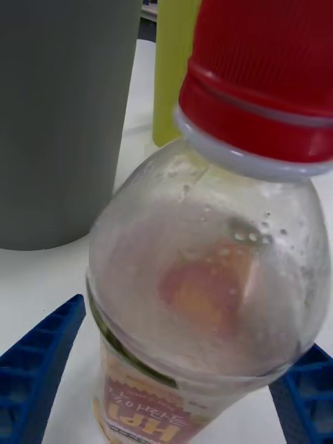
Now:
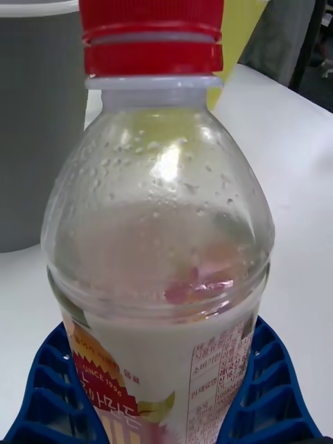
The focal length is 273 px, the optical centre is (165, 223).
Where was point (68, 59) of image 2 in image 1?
out of view
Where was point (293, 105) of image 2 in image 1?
out of view
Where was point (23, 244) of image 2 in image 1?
[50, 241]
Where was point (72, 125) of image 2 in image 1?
[114, 87]
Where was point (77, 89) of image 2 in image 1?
[122, 37]
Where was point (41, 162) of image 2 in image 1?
[77, 127]
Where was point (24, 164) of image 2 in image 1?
[57, 124]
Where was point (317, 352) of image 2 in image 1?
out of view
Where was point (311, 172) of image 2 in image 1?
out of view
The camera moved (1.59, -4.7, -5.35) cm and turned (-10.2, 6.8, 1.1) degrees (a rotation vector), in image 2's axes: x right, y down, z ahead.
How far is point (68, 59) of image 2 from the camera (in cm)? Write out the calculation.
Same point in image 1: out of view, so can't triangulate
Estimated depth ≈ 16.6 cm
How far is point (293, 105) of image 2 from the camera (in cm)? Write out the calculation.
Same point in image 1: out of view, so can't triangulate
Estimated depth ≈ 68.9 cm
